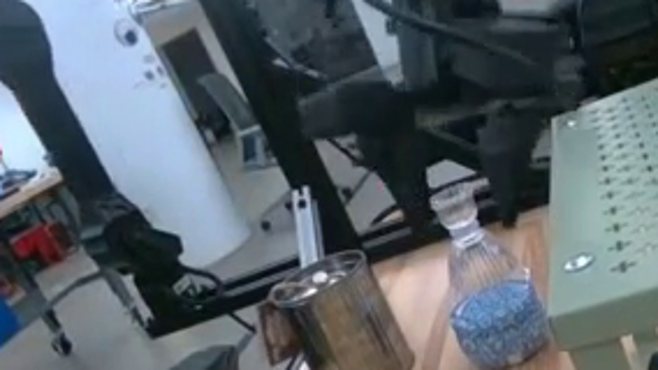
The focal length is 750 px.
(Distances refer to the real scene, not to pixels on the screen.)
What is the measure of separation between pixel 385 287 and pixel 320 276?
20.7cm

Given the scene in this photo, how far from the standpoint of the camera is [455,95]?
1.556 feet

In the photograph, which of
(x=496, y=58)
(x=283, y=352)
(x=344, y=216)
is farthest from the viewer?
(x=344, y=216)

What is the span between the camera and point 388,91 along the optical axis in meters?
0.46

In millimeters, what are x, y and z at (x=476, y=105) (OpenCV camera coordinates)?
(94, -50, 478)

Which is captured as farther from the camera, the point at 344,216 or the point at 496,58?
the point at 344,216

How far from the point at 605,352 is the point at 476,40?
278 mm

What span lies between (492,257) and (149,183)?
3250 millimetres

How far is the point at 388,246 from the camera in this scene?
2.670ft

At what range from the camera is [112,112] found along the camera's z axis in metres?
3.60

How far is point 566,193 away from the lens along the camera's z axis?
284 mm

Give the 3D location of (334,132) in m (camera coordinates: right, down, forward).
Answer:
(0.004, -0.031, 0.464)

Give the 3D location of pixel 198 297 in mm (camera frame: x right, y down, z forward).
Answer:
(-156, 137, 912)

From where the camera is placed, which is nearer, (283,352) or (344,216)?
(283,352)

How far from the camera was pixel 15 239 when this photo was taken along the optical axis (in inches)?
131.84

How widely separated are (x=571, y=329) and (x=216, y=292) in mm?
745

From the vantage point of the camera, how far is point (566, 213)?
263 mm

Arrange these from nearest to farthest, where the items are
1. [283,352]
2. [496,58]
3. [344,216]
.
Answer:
1. [496,58]
2. [283,352]
3. [344,216]

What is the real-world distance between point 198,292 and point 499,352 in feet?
1.70

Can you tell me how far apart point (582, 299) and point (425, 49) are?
0.28m

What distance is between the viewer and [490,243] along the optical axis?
0.54m

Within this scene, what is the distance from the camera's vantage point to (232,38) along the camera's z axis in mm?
761
